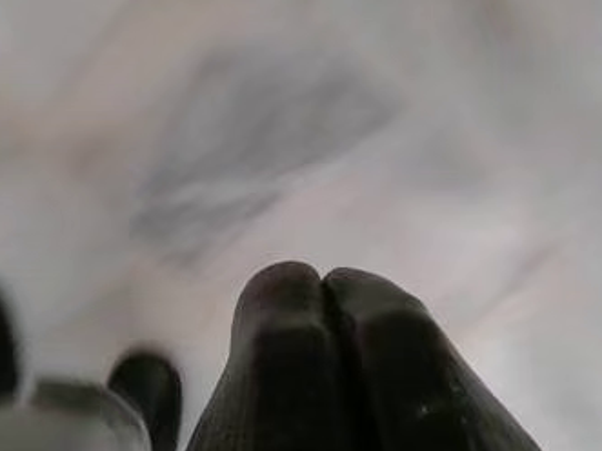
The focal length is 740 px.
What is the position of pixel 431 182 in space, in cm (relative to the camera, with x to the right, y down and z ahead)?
(11.5, -3.7, 66.4)

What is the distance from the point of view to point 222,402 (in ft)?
0.223

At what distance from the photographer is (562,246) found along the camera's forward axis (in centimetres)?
67.0

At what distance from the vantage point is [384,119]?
2.206ft

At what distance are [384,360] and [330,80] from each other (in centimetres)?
62.6

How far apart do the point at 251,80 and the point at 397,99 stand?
0.439ft

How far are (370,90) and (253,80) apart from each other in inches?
4.20

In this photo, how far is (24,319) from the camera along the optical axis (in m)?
0.654

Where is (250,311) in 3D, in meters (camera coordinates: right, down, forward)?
(-0.006, 0.010, 0.083)

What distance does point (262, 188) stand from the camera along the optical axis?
665mm

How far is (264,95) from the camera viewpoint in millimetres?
676

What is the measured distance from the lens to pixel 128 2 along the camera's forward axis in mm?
699

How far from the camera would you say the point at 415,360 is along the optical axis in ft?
0.227

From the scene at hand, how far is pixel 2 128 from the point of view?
2.219 feet

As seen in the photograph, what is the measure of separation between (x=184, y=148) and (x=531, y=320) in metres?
0.345

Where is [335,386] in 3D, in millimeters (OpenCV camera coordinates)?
(3, 15, 67)

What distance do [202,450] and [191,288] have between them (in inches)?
23.67

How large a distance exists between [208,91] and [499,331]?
0.338 meters
